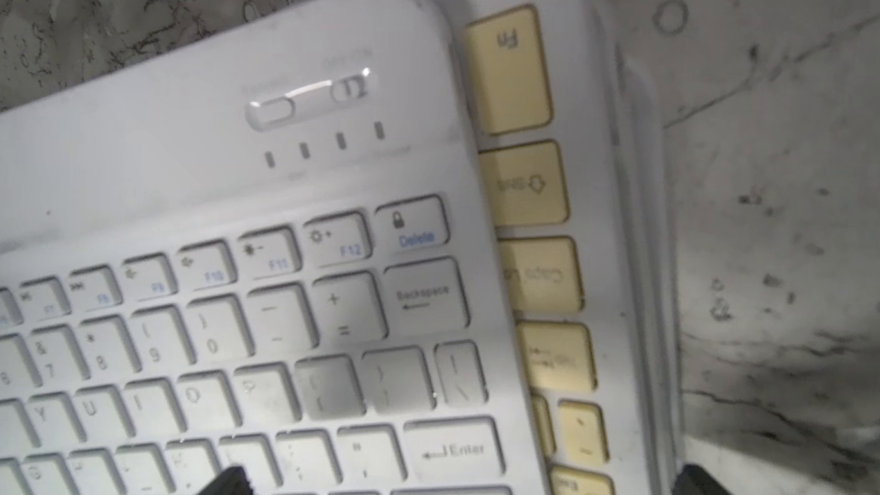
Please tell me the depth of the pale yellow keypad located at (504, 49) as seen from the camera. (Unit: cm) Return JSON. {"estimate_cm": 7.8}
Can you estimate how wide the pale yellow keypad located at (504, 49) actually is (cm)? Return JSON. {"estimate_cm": 1.2}
